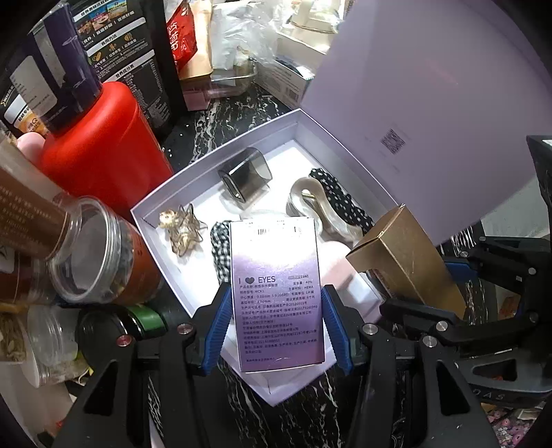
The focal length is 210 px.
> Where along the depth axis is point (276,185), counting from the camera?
24.4 cm
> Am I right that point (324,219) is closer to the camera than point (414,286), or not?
No
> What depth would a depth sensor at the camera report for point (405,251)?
11.0 cm
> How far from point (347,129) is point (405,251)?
14.1 cm
